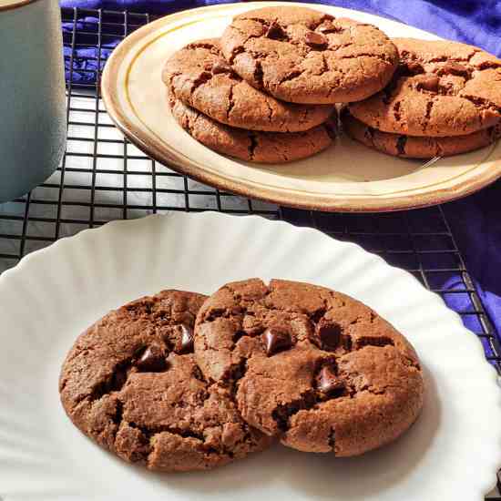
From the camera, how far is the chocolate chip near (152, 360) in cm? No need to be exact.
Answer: 38 centimeters
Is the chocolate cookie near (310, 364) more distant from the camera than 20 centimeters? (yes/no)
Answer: Yes
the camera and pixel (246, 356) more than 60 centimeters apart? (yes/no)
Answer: No
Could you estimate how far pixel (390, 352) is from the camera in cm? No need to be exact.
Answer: 39 centimeters
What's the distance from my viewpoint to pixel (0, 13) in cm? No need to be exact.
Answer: 43 centimeters
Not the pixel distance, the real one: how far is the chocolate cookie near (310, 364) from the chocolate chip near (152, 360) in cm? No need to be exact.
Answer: 5 centimeters
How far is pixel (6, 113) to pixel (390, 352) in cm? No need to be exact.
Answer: 18 centimeters
